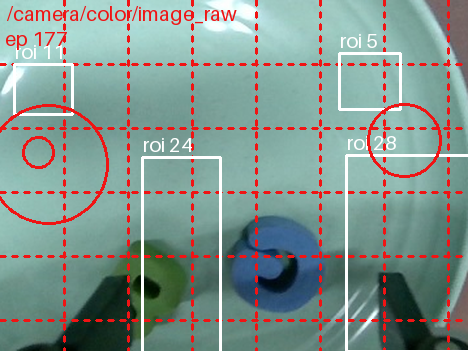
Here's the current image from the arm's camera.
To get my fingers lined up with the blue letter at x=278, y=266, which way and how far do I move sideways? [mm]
8 mm right
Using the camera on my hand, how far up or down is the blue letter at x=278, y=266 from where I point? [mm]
6 mm up
